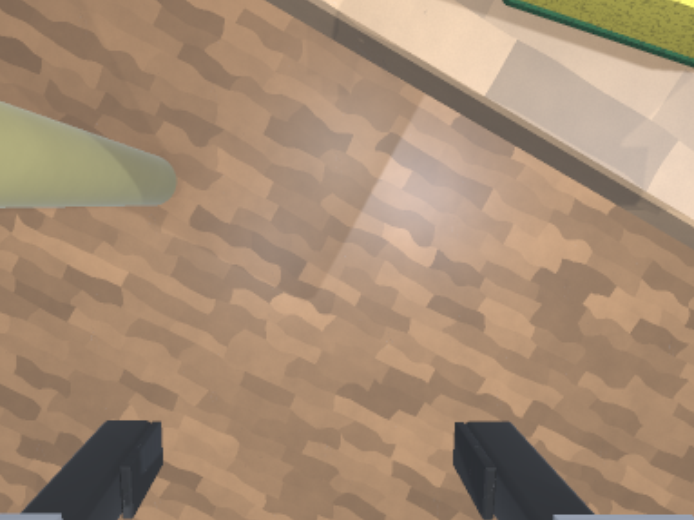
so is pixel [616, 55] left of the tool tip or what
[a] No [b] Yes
a
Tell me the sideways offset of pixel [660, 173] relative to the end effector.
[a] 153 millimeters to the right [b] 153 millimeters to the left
a
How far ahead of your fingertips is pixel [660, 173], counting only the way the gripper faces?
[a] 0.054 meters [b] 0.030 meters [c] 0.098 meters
c
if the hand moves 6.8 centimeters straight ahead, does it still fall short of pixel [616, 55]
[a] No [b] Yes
b
